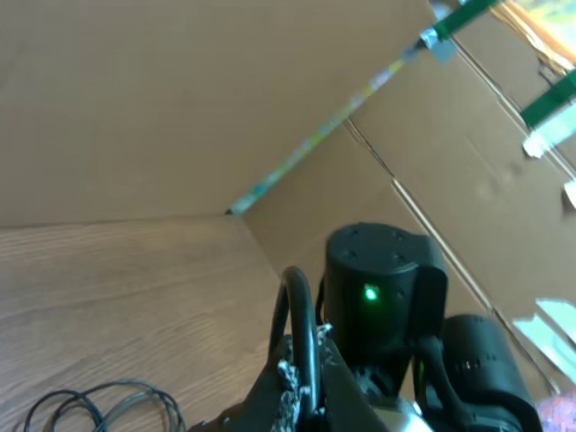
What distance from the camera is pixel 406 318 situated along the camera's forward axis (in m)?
0.219

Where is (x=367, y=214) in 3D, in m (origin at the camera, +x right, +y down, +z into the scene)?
(0.212, -0.005, 1.022)

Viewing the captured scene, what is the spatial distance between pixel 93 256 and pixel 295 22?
1.859 feet

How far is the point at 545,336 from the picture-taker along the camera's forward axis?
817 mm

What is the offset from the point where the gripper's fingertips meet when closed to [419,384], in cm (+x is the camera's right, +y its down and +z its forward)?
(7.5, 6.8, 13.5)

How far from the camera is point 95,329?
2.215 ft

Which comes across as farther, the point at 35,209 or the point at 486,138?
the point at 486,138

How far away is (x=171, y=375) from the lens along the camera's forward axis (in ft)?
2.352

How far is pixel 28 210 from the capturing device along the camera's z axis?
2.219 ft

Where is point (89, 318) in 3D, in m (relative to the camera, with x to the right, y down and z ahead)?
(-0.336, 0.174, 0.679)

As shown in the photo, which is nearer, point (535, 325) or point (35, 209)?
point (35, 209)

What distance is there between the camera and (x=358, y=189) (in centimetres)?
103.4

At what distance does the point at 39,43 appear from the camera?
18.02 inches

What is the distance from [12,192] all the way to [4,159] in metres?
0.079

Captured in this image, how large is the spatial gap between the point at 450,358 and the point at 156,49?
530 millimetres

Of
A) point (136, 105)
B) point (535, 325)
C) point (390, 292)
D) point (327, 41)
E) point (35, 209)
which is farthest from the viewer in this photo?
point (535, 325)

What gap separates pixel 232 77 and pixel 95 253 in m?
0.425

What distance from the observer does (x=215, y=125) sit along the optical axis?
0.775m

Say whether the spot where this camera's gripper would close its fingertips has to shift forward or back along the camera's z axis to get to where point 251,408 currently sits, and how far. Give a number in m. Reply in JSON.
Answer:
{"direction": "back", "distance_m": 0.035}

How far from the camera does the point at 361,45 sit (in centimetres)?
81.6

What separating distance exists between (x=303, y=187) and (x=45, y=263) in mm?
653

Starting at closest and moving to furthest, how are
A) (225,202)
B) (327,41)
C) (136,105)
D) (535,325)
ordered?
1. (136,105)
2. (327,41)
3. (535,325)
4. (225,202)

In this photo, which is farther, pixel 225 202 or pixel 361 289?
pixel 225 202

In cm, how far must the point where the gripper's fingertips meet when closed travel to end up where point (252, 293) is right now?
95.1

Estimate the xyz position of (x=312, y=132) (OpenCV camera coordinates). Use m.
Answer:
(0.067, -0.222, 1.039)

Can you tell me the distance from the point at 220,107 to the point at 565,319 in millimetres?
842

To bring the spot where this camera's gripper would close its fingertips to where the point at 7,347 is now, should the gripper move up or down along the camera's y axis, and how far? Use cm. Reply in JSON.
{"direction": "down", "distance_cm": 15.1}
